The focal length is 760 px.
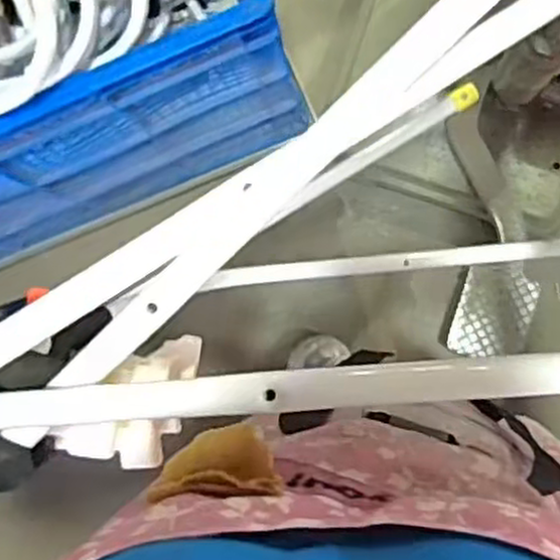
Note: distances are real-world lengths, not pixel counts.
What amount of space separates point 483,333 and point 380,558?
1041 millimetres

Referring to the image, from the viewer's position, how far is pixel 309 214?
1.374m

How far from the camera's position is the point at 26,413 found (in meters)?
0.382

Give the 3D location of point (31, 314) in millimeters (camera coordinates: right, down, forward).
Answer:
(-103, 13, 355)

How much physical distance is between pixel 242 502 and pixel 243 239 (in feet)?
0.371

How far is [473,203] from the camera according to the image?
1.262 m

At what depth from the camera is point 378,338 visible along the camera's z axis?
4.648 ft

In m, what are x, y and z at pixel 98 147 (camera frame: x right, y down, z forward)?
(-0.226, -0.175, 1.031)

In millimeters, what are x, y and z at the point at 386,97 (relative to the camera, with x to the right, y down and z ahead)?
(45, -78, 312)

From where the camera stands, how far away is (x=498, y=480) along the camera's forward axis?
397mm

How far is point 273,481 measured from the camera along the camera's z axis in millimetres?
293

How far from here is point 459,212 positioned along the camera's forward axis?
50.48 inches

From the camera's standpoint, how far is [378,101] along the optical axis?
313 millimetres

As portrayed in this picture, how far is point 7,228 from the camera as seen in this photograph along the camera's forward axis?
1.219 metres
